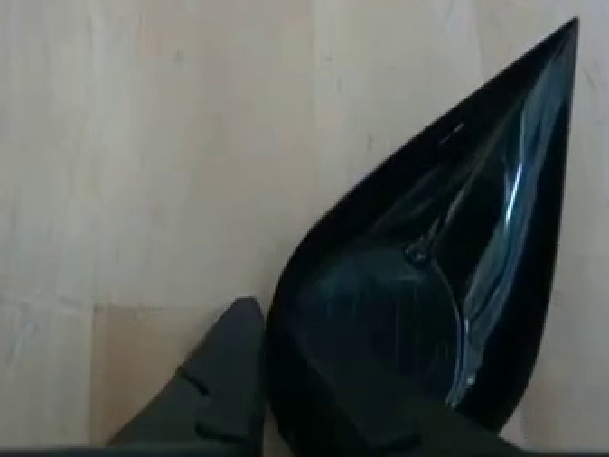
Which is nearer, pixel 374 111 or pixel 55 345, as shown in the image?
pixel 55 345

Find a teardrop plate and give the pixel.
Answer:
(438, 284)

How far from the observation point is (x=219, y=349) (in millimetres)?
84

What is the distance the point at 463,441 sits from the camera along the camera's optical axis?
0.206 feet

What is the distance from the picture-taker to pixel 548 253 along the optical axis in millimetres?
118

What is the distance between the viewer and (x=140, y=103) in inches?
4.45

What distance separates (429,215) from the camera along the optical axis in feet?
0.360

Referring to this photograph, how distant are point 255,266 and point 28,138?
0.050 meters

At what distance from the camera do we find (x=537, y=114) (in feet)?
0.377

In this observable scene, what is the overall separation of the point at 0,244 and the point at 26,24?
44 millimetres

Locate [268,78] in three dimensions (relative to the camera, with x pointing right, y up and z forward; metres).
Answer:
(-0.008, 0.032, 0.124)

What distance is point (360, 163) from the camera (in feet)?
0.418

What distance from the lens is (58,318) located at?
0.326 feet

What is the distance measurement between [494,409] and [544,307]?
0.022 m

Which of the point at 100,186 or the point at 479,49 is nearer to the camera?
the point at 100,186

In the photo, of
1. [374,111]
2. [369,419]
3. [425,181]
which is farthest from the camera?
[374,111]

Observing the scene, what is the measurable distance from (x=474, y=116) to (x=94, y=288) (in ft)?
0.252

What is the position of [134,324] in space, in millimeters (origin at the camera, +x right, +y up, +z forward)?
(-31, -17, 104)
